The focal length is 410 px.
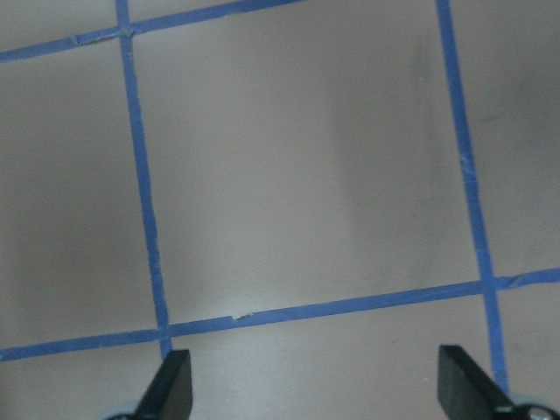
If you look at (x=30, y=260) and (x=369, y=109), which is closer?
(x=369, y=109)

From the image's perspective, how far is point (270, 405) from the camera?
0.311m

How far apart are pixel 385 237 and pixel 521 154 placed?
0.116m

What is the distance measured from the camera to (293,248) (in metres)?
0.310

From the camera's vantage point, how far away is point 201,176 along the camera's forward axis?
1.038ft

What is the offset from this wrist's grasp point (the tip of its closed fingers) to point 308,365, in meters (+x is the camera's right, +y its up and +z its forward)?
(0.008, -0.060, 0.149)

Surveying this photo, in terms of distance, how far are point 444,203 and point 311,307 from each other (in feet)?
0.415

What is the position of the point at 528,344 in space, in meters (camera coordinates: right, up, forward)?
(0.180, -0.098, 0.296)

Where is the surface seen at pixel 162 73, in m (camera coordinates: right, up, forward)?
(-0.094, 0.108, 0.319)

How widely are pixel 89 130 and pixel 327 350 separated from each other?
0.831 ft

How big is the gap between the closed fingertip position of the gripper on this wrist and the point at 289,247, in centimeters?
15.3

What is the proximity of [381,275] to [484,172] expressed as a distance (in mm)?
107

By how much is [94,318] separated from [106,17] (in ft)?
0.788

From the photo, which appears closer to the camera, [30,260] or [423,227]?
[423,227]

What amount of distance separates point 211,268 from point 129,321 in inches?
3.06

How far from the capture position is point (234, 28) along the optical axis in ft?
1.034

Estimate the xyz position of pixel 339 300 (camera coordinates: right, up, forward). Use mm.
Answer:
(44, -68, 307)

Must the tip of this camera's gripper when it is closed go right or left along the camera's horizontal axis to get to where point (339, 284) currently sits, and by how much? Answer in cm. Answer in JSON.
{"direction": "right", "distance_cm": 3.2}

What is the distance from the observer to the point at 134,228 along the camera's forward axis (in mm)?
320

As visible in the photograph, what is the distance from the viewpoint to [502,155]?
0.299m

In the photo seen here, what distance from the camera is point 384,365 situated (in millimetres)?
304

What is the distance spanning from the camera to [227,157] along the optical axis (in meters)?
0.315

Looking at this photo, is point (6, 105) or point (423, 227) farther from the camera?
point (6, 105)

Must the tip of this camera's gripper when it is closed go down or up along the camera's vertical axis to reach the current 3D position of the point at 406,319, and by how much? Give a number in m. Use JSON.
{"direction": "down", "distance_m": 0.024}

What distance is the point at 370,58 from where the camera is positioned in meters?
0.307
